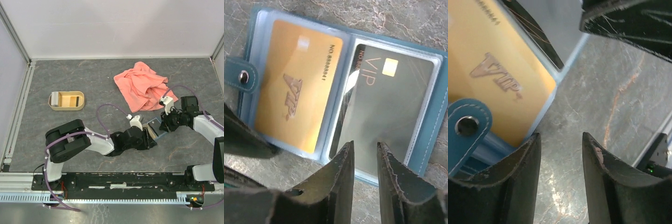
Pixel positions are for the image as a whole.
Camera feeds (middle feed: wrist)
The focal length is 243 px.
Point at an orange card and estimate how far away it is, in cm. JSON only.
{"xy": [294, 91], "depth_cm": 17.4}
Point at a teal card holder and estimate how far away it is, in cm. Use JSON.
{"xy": [445, 91], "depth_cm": 16.1}
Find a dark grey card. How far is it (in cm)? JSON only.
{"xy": [389, 107], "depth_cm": 16.8}
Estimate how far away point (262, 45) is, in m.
0.18
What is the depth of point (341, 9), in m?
0.17
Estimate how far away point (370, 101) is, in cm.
17.0
